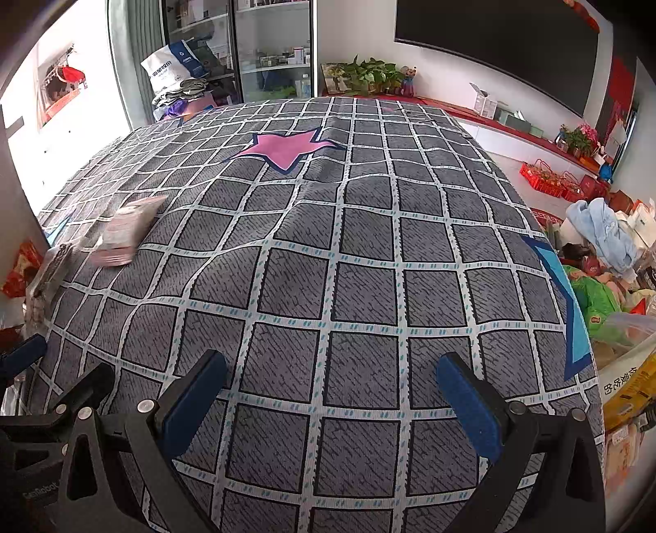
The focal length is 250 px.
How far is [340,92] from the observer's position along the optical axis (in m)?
1.246

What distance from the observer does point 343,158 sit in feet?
0.688

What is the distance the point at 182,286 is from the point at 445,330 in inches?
5.94

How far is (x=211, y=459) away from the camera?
0.088 m

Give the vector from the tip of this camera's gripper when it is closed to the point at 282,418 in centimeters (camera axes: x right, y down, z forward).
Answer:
(-2.3, 2.7, -2.6)

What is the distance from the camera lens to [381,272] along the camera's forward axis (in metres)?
0.145

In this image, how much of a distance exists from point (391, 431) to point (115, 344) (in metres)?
0.158

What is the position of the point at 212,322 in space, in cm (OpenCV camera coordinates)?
(-6.1, 2.2, 12.2)

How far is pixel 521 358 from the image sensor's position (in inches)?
4.44

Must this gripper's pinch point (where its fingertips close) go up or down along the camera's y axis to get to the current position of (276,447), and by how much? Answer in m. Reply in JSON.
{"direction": "down", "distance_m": 0.039}

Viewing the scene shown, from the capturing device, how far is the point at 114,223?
0.466 ft

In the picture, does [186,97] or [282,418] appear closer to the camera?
[282,418]

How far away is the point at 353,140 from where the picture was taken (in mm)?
234

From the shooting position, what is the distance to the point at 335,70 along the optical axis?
3.843 ft

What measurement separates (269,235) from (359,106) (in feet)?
0.935

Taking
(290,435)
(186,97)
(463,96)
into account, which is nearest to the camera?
(290,435)

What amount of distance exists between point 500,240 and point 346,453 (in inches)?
6.88

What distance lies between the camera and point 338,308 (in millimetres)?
132

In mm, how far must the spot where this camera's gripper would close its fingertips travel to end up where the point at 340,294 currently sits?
30

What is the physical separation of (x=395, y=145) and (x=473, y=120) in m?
1.537

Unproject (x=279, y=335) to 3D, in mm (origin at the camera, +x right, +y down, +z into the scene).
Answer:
(-25, 27, 123)

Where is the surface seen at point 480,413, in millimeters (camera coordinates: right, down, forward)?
(53, 46, 69)

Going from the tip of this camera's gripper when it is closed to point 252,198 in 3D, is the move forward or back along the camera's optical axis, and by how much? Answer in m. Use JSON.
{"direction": "forward", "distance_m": 0.048}

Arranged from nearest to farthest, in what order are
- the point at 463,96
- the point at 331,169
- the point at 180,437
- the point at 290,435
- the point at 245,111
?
the point at 180,437
the point at 290,435
the point at 331,169
the point at 245,111
the point at 463,96

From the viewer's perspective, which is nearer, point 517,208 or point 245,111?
point 517,208

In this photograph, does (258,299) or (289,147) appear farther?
(289,147)

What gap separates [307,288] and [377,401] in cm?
6.9
